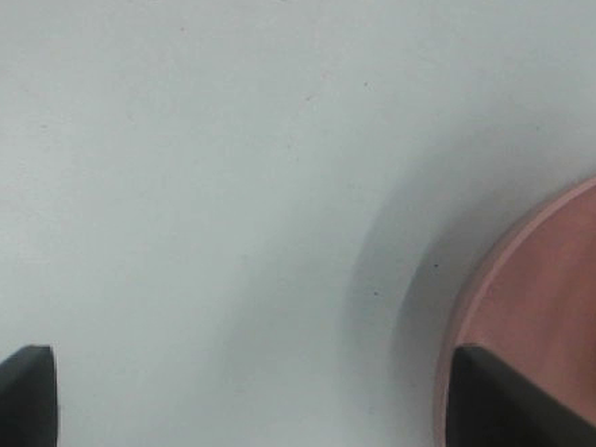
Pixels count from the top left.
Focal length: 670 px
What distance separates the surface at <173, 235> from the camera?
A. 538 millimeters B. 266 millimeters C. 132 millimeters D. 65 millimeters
B
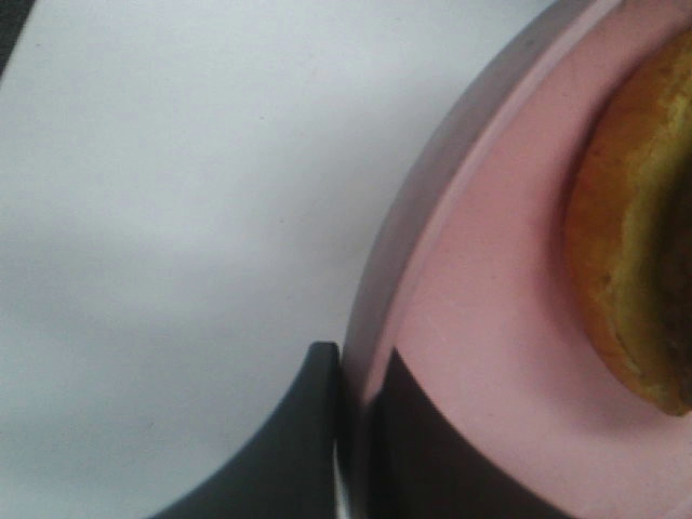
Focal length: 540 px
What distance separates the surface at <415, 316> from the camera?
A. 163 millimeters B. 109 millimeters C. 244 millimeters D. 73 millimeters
B
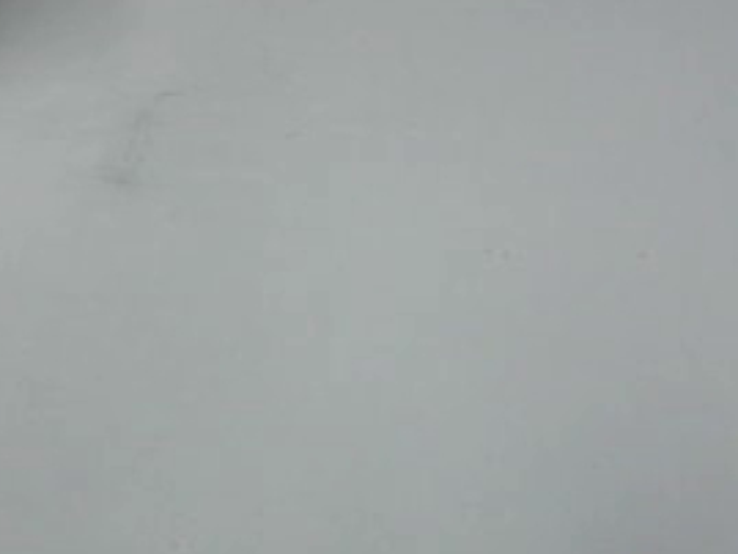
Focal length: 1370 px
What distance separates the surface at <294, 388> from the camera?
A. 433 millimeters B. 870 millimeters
A
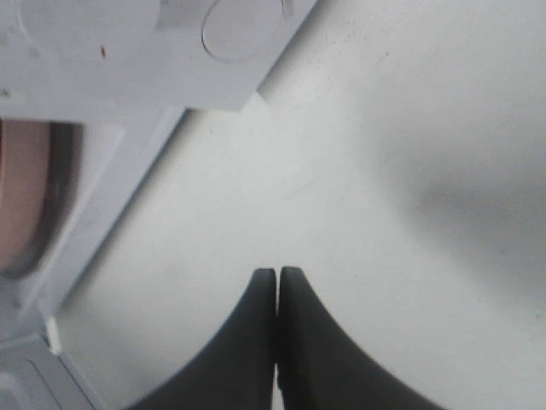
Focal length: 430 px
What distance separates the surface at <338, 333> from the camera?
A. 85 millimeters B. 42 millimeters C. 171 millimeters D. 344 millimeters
A
